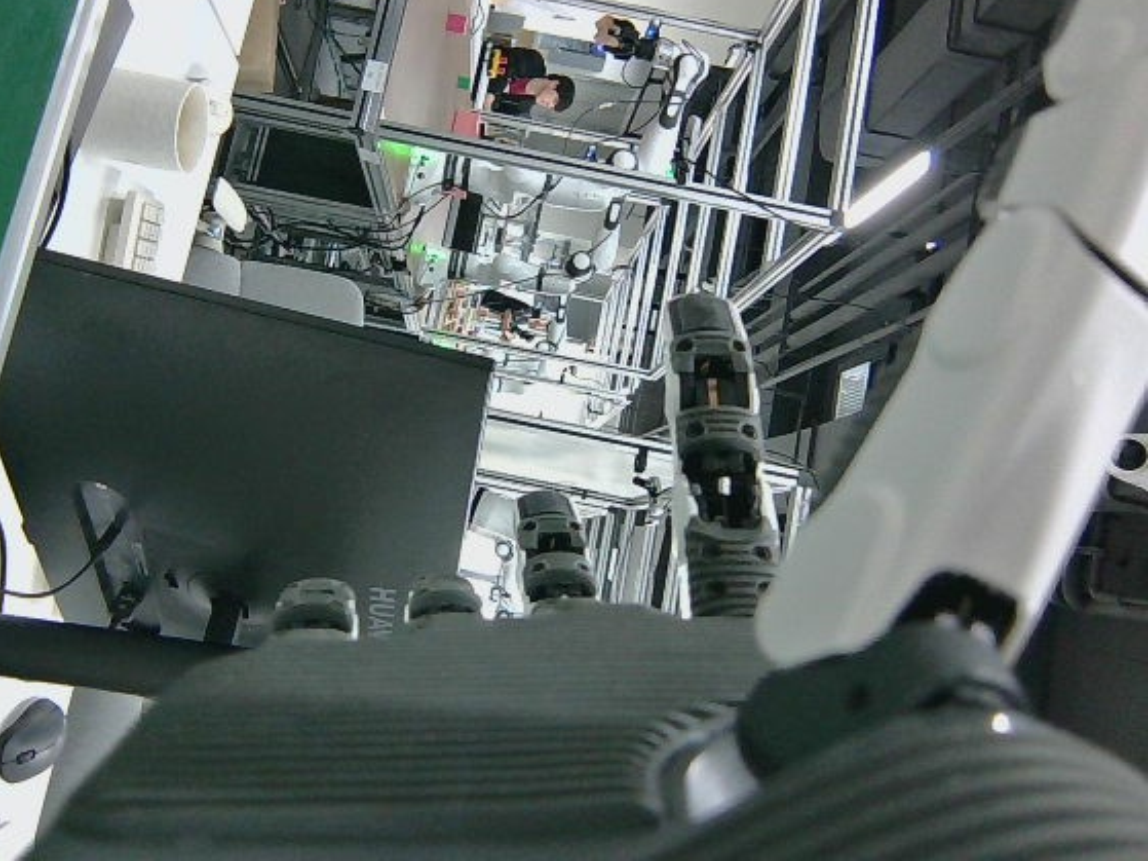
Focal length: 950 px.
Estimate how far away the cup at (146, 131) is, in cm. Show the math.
Real size ≈ 8.1 cm
Edges: (141, 165), (156, 76)
Size in pixels = √((156 - 141)² + (165 - 76)²) = 90 px
Depth = focal length · real size / size in pixels = 950 · 8.1 / 90 = 85.5 cm
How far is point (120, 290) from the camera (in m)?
0.523
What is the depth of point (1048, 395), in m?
0.090
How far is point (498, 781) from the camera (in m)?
0.093
